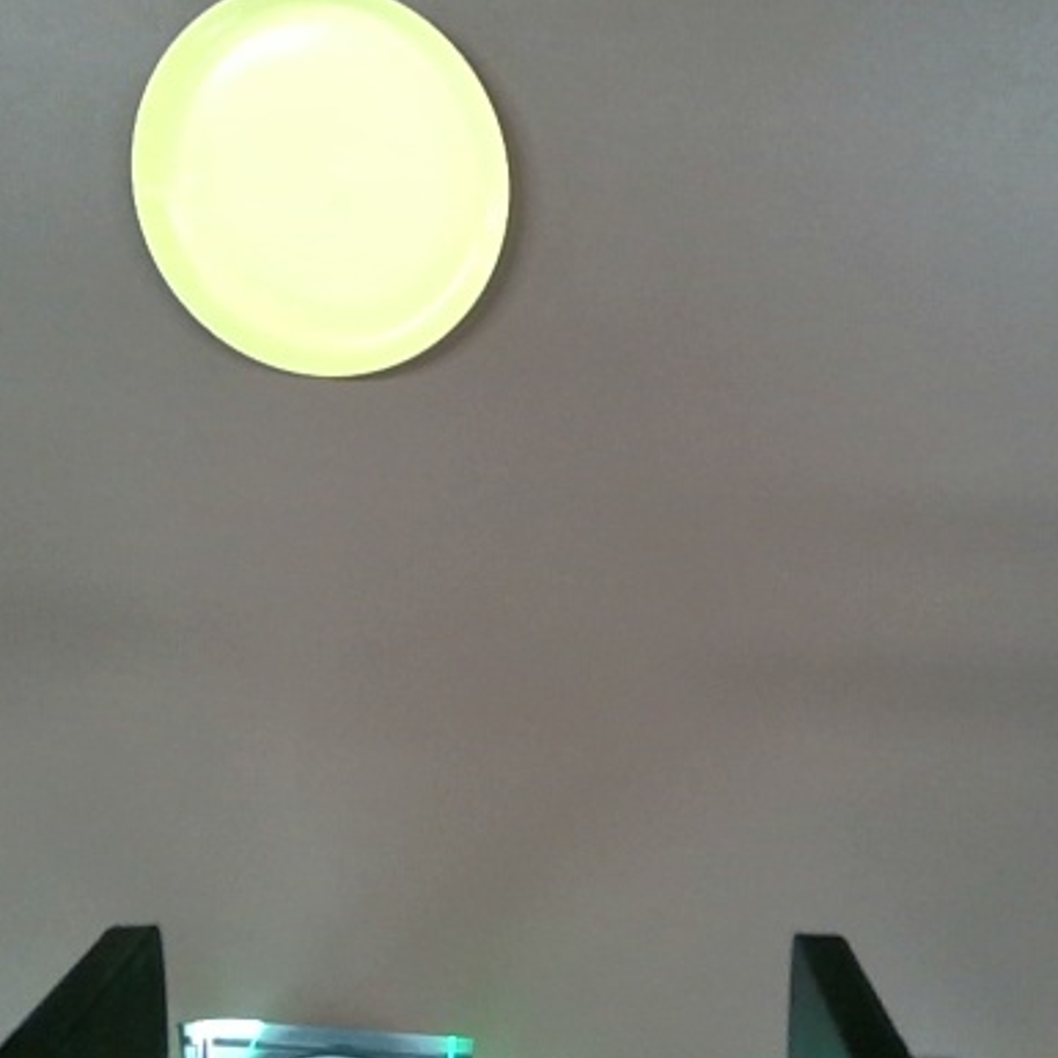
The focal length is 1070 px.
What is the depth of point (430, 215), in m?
0.538
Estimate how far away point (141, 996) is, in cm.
14.3
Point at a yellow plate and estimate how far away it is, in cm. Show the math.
Location: (317, 141)
Opposite edges: (133, 177), (507, 177)
Span in pixels = 507 - 133 = 374 px
Real span ~ 18.6 cm
Depth = focal length * real span / span in pixels = 1070 * 18.6 / 374 = 53.2 cm
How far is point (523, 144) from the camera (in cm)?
53.3
